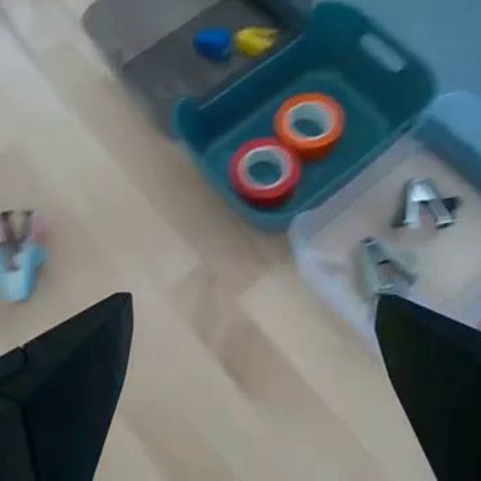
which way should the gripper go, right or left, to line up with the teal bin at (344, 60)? right
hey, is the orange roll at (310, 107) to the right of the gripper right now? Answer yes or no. yes
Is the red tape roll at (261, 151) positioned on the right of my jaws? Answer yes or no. yes
